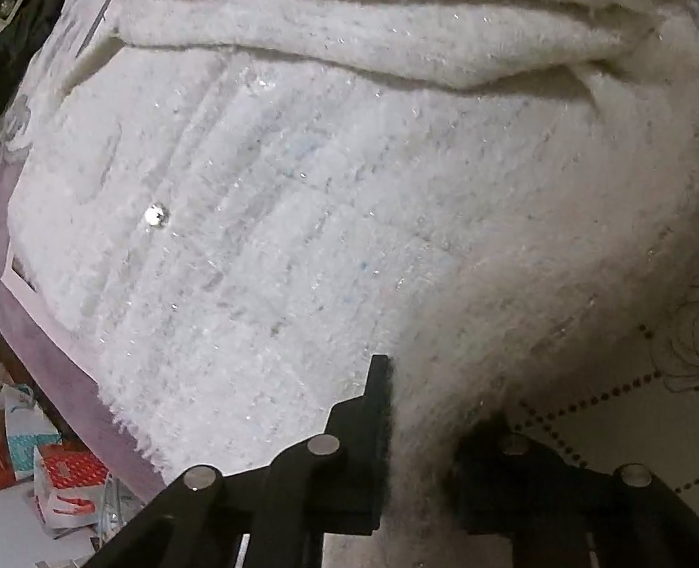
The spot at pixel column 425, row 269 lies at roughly 0.136 m from the camera.
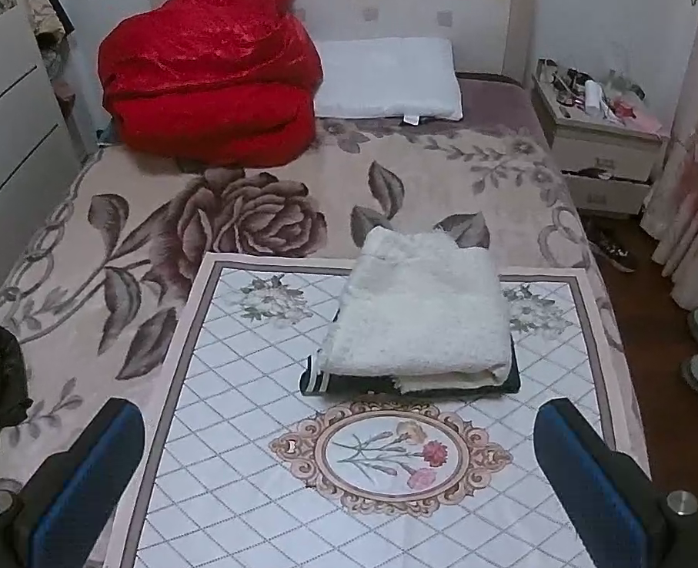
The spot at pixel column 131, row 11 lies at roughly 1.573 m from the camera.
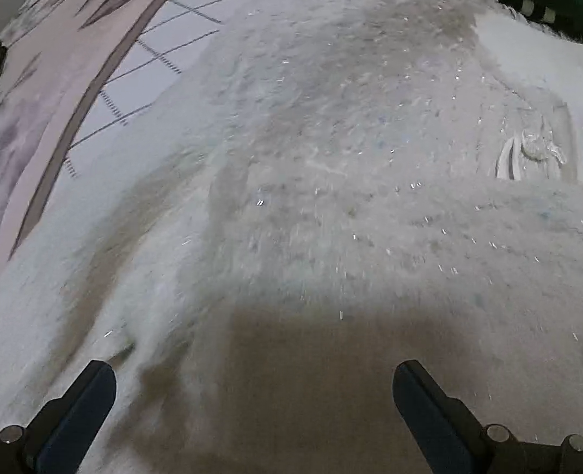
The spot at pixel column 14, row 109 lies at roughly 0.297 m from the camera.
